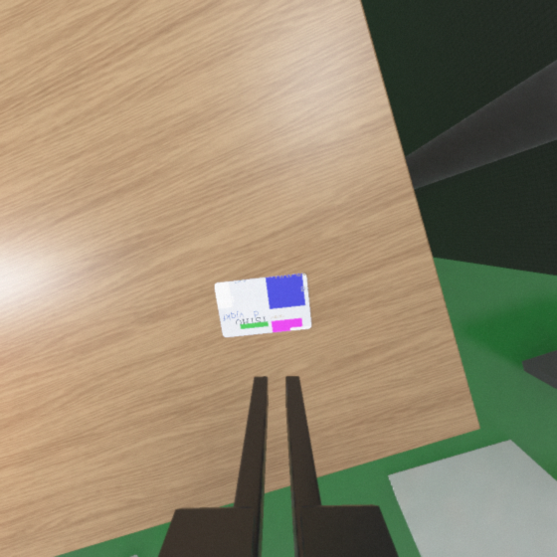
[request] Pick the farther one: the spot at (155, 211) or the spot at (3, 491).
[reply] the spot at (3, 491)
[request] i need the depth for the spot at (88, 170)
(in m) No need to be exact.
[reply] approx. 0.21 m
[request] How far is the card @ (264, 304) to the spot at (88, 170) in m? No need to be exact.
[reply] approx. 0.19 m
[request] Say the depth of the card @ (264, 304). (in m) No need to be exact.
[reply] approx. 0.22 m
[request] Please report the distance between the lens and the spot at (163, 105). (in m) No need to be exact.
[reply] approx. 0.20 m
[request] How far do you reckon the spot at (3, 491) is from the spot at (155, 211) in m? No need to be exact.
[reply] approx. 0.37 m
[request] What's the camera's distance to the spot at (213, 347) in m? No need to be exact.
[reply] approx. 0.23 m
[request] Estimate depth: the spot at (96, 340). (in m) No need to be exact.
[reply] approx. 0.23 m
